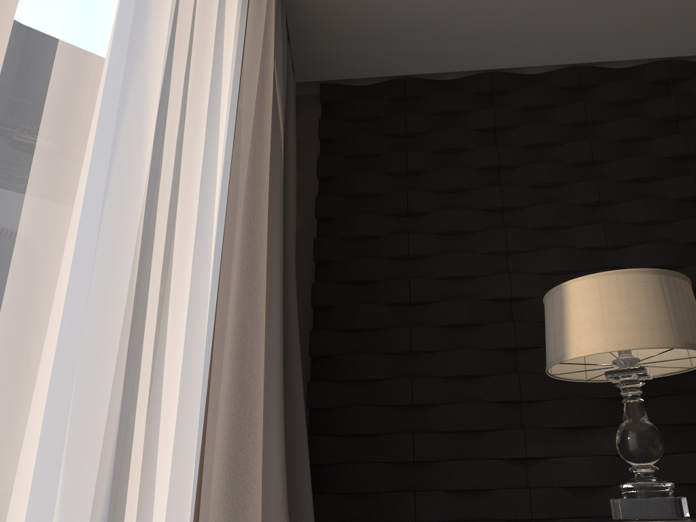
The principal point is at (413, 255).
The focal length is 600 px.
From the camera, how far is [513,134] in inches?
105

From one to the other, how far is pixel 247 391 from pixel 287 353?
54 cm

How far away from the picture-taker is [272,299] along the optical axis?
1679 mm

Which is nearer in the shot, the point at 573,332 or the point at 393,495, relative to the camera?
the point at 573,332

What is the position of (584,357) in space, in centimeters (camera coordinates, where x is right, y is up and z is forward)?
(56, -34, 197)

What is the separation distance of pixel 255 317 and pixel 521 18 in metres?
1.69

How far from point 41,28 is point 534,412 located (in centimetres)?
196

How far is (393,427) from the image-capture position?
7.25 feet

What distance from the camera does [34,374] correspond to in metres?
0.54

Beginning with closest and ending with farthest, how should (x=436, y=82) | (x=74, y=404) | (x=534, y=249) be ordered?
(x=74, y=404), (x=534, y=249), (x=436, y=82)

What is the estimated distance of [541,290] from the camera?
2.37 meters

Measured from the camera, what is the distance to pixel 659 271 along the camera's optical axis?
1.64m

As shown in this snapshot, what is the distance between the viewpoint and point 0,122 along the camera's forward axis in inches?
22.9

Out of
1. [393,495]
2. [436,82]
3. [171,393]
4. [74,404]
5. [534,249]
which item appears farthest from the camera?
[436,82]

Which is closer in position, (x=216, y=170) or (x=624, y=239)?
(x=216, y=170)

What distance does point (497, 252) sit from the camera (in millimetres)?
2439

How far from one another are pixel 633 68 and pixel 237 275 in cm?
209

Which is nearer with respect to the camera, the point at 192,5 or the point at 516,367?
the point at 192,5

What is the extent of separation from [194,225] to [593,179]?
6.07ft

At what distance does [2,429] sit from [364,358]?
180 cm

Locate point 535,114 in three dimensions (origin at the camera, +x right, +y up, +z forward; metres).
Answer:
(0.55, 0.63, 2.70)

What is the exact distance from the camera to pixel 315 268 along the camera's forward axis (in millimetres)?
2543

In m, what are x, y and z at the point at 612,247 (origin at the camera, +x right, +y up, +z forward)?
(0.80, 0.03, 2.42)
